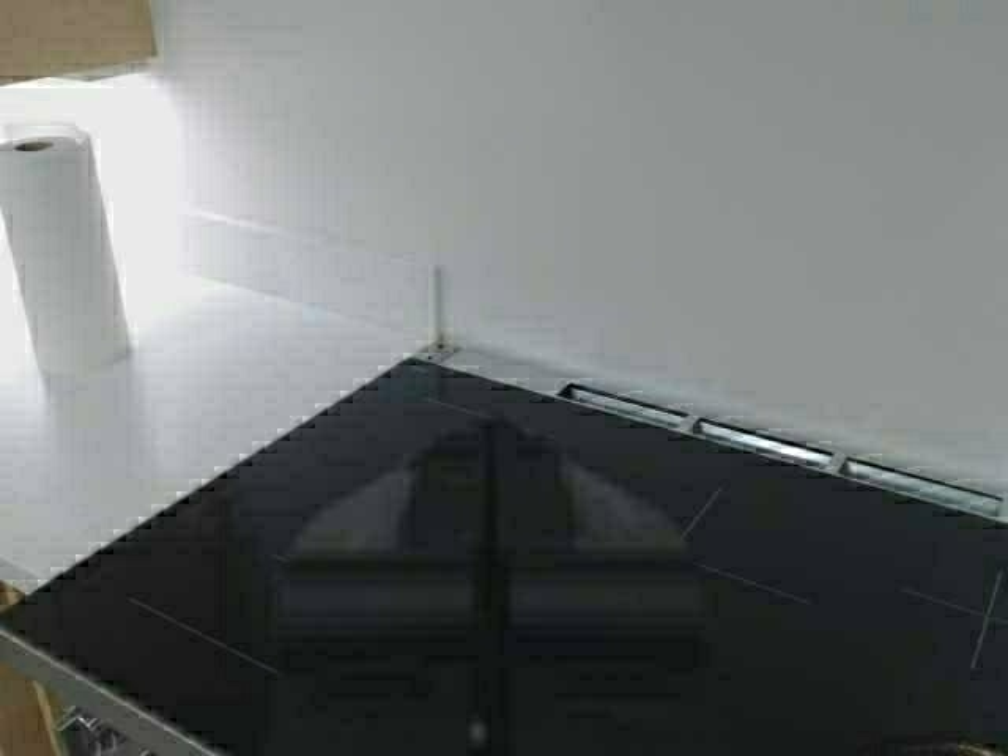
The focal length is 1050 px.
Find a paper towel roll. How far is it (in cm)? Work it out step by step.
Pixel: (63, 251)
Endpoints: (13, 256), (110, 237)
Size in pixels = √((110 − 13)² + (256 − 237)²) = 99 px
Physical size ≈ 9.7 cm
Depth = focal length × physical size ÷ size in pixels = 1050 × 9.7 ÷ 99 = 102.9 cm
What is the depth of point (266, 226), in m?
1.254
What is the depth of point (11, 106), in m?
1.305
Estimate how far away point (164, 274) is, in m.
1.381
